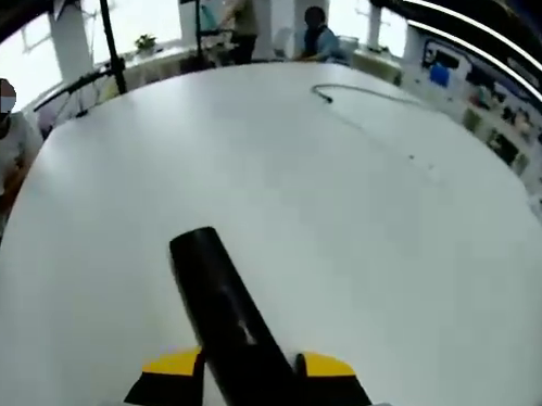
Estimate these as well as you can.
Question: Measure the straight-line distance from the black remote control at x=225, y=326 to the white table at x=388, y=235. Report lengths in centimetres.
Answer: Approx. 15.6 centimetres.

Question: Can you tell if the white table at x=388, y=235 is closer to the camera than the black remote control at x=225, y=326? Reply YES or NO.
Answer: NO.

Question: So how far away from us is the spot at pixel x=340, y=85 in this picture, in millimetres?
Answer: Approx. 569 millimetres.

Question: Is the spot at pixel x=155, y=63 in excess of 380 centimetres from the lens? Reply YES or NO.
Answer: NO.

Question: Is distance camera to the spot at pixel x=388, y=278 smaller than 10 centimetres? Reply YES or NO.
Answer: NO.

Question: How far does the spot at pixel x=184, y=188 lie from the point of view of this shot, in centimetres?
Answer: Approx. 21.8 centimetres.

